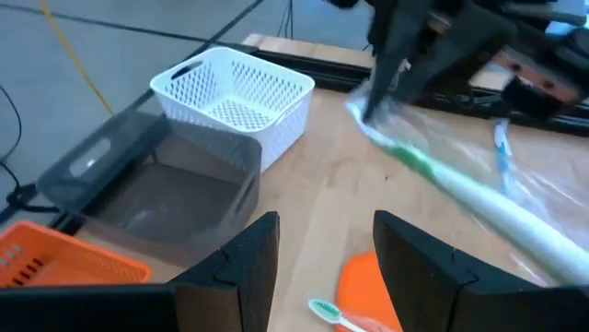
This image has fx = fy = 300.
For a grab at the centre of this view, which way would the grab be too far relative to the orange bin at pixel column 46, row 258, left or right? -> right
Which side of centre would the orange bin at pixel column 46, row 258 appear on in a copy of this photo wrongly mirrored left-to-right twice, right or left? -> left
